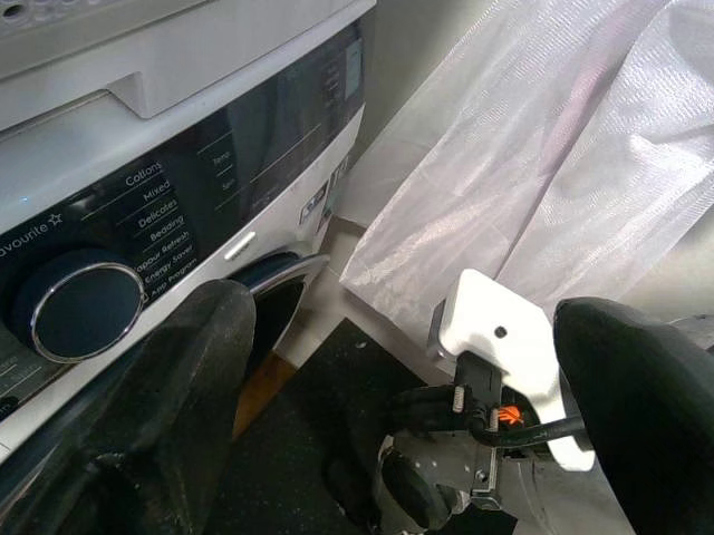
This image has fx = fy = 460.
Is the white bracket at <502, 347> in front of the point at <216, 383>, as seen from the camera?
[A] No [B] Yes
[A]
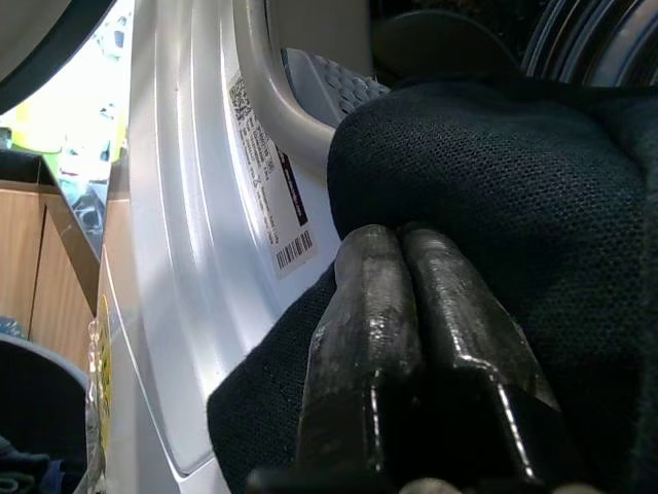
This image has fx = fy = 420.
Is the point at <645, 288> in front of the door seal at <269, 95>, as seen from the camera?
[A] No [B] Yes
[B]
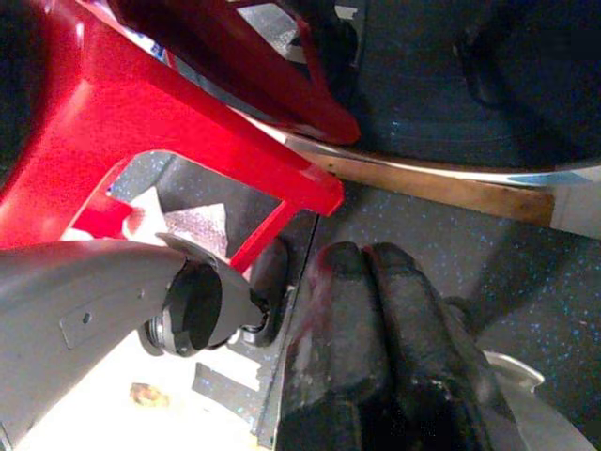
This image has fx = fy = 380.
Is the red basket at <142, 113> in front of the point at <550, 314>, as seen from the camera?
[A] Yes [B] No
[A]
